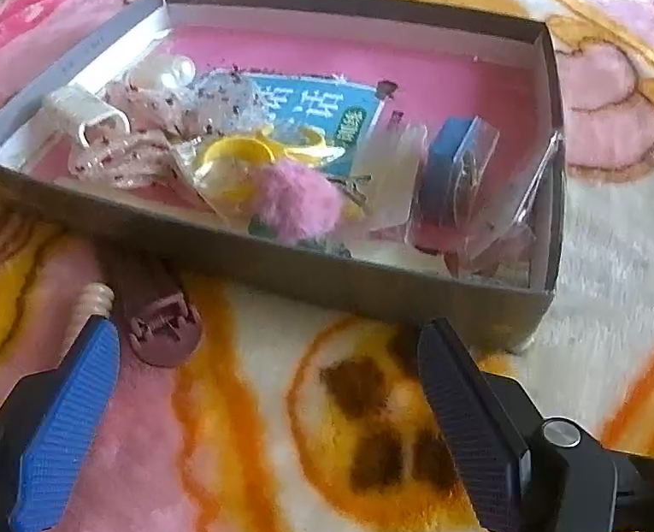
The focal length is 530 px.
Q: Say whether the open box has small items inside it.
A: Yes, it does.
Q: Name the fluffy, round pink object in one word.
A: Pompom
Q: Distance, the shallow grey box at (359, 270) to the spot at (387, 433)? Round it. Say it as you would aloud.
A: six centimetres
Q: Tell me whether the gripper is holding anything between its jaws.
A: No, it's empty.
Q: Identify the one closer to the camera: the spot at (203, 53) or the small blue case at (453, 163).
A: the small blue case at (453, 163)
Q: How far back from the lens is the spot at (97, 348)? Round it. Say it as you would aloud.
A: eleven centimetres
